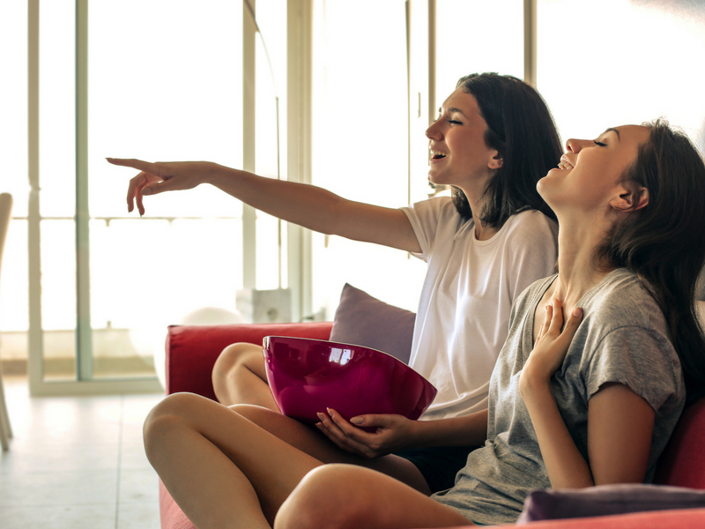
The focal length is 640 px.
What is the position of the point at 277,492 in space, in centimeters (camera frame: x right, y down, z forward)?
(-11, 32, 90)

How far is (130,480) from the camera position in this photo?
2.16m

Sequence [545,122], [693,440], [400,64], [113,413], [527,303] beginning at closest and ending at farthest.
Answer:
[693,440] → [527,303] → [545,122] → [400,64] → [113,413]

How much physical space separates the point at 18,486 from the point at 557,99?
6.57ft

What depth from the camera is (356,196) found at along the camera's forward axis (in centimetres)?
275

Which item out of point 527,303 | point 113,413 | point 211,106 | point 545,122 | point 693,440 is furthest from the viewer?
point 211,106

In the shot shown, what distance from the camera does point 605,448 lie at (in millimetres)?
714

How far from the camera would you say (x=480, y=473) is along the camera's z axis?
891 mm

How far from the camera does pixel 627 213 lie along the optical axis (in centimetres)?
85

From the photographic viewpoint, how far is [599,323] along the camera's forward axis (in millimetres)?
760

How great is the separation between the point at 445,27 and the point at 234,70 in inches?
84.5

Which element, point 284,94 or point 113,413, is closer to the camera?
point 113,413

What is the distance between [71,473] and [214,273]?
1.69 meters

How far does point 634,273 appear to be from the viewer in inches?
32.0

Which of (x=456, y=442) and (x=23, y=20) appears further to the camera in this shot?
(x=23, y=20)

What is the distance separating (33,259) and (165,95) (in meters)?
1.17

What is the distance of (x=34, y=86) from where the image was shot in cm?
343

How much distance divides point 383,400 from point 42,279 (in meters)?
3.09

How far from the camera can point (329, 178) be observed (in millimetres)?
3289

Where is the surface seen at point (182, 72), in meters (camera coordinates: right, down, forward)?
(-0.97, -1.10, 3.65)

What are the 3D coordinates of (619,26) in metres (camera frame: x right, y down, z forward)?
(0.46, -0.41, 1.09)

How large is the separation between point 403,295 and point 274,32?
93.3 inches

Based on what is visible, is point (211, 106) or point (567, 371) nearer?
point (567, 371)
